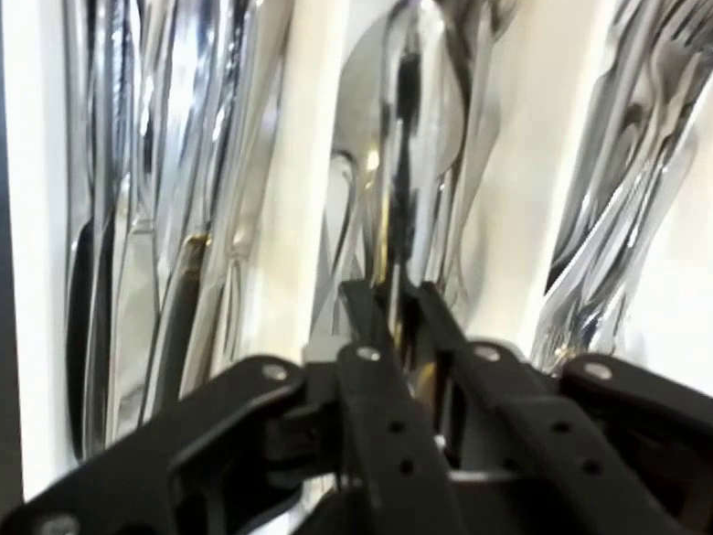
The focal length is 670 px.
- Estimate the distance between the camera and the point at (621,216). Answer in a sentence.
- Seen from the camera, the point at (621,216) lies at a depth of 31.8 cm.
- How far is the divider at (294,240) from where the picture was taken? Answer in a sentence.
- From the viewpoint of this photo, the divider at (294,240) is 24.8 cm away.
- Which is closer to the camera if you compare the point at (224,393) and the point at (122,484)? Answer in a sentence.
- Comparing the point at (224,393) and the point at (122,484), the smaller distance from the camera belongs to the point at (122,484).
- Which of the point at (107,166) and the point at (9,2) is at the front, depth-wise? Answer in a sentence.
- In this photo, of the point at (107,166) and the point at (9,2), the one closer to the camera is the point at (9,2).
